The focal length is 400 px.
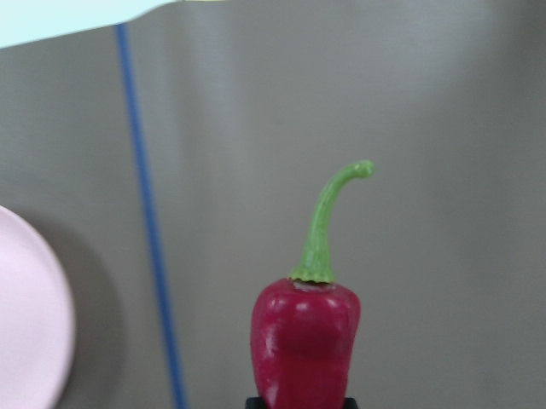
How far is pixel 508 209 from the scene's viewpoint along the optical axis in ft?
0.97

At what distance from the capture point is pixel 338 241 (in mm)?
303

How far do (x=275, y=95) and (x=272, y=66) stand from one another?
0.03 meters

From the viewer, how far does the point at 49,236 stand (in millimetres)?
319

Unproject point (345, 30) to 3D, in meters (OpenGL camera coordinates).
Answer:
(0.059, 0.144, -0.324)

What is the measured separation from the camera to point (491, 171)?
300mm

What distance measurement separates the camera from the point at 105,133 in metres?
0.33

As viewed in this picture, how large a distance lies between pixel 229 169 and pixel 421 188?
15.0cm

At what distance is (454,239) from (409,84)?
0.413 feet

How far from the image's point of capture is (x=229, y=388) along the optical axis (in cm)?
29.5

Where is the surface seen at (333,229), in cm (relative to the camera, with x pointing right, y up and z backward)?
(4.7, -1.8, -30.4)

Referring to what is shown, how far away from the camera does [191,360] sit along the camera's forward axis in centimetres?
30.0

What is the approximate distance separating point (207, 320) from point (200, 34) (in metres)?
0.23

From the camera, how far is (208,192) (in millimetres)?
315

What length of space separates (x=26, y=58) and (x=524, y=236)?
0.43 m

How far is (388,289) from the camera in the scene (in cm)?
29.6

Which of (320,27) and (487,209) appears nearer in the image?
(487,209)

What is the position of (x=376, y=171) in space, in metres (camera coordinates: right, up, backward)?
(0.081, 0.027, -0.308)

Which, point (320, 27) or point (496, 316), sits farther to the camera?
point (320, 27)

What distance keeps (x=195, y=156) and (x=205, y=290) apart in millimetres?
107
